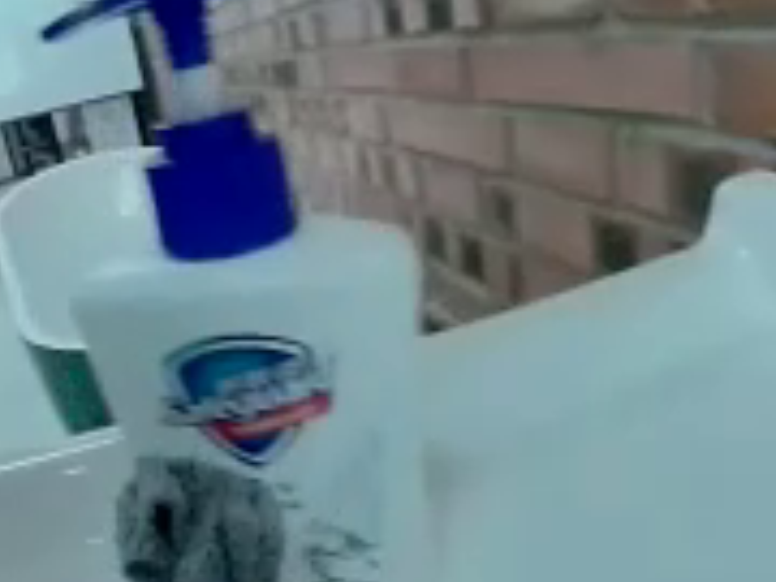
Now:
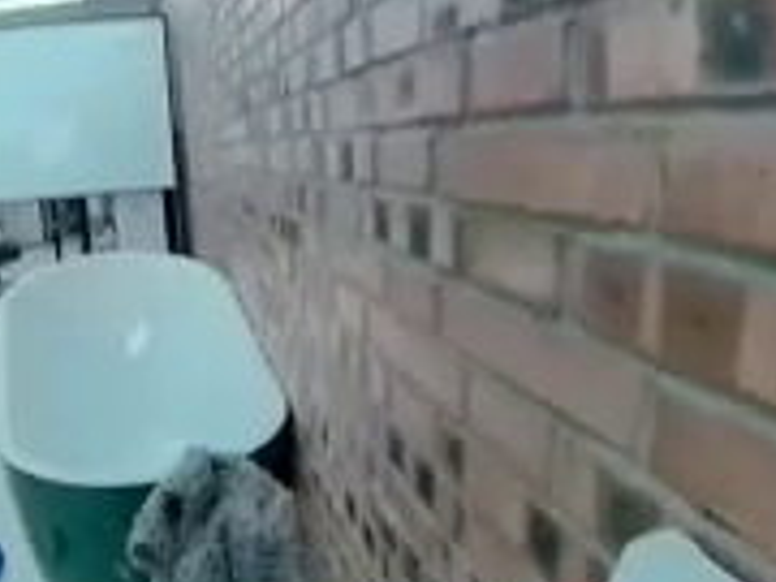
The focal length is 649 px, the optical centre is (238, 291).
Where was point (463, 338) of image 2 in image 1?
[499, 89]
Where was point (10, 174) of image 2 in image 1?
out of view
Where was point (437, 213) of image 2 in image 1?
out of view
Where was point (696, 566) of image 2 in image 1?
out of view
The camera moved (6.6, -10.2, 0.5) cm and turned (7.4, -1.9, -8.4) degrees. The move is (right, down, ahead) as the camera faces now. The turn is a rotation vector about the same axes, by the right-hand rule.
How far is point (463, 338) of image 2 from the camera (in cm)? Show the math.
Match in image 1: (499, 89)
Lens distortion: too large to triangulate
Depth by eye ≈ 49.1 cm
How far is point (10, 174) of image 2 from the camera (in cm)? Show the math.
Match in image 1: out of view, so can't triangulate
Depth by eye ≈ 291.9 cm
